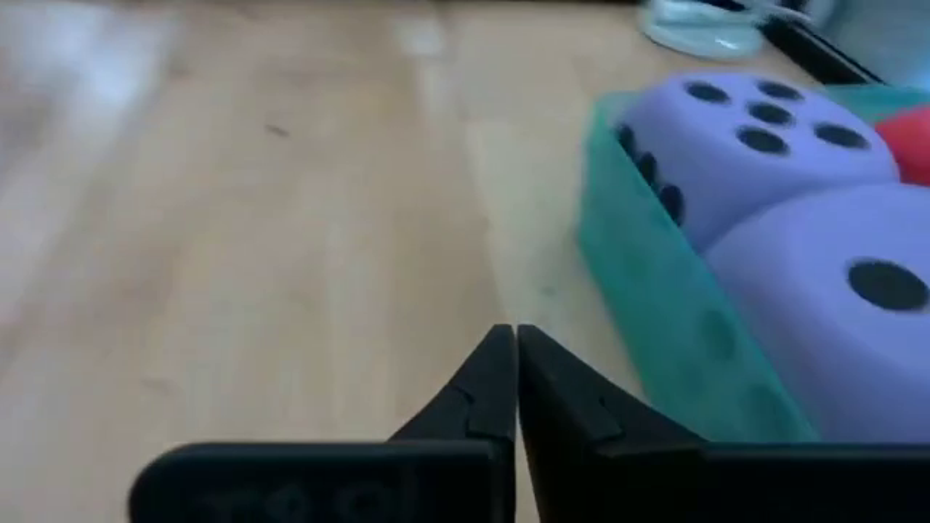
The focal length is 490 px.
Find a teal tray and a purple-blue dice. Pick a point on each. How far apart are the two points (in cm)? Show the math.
Teal tray: pixel (654, 292), depth ≈ 18.5 cm
Purple-blue dice: pixel (756, 138), depth ≈ 18.1 cm
Gap in the image plane ≈ 6.9 cm
Depth gap = 18.5 - 18.1 = 0.4 cm
Total distance = √(gap in the image plane² + depth gap²) = √(6.9² + 0.4²) = 6.9 cm
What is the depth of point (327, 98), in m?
0.331
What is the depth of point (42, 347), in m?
0.198
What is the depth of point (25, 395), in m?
0.185
